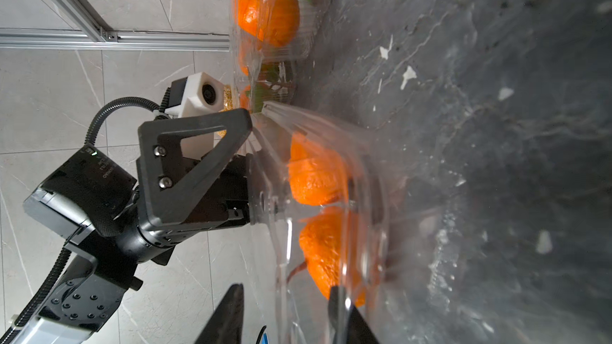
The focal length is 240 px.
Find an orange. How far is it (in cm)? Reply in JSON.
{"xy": [269, 19], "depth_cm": 19.7}
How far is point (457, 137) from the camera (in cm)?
9.7
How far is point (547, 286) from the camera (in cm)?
7.3
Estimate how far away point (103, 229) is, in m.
0.200
